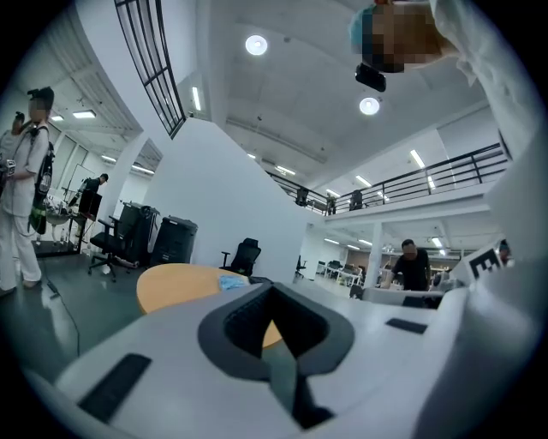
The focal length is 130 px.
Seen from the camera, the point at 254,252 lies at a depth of 248.2 cm.
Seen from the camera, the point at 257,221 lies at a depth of 276.5 cm.
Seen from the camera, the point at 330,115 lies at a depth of 368.5 cm.
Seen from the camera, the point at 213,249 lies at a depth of 237.2 cm.
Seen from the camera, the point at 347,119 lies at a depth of 359.3 cm.
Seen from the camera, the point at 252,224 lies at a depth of 272.0 cm.
